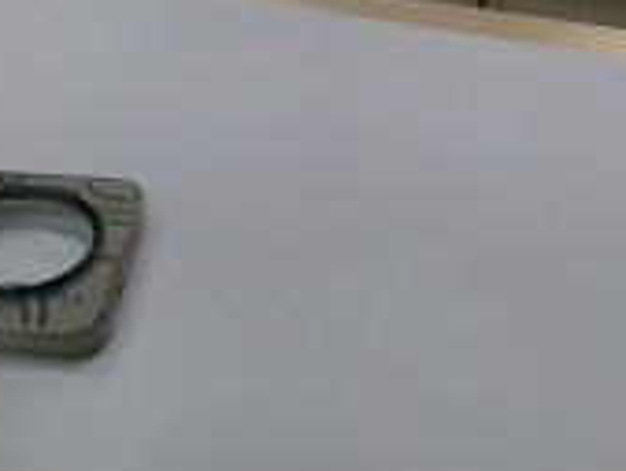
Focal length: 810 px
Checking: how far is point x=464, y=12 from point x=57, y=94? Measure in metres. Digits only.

0.277

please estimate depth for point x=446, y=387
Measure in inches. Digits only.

8.5

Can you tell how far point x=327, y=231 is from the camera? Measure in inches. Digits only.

10.7

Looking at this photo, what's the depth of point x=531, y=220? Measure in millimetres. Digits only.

283

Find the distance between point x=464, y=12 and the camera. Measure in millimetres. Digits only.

515

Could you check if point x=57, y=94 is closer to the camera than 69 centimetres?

yes

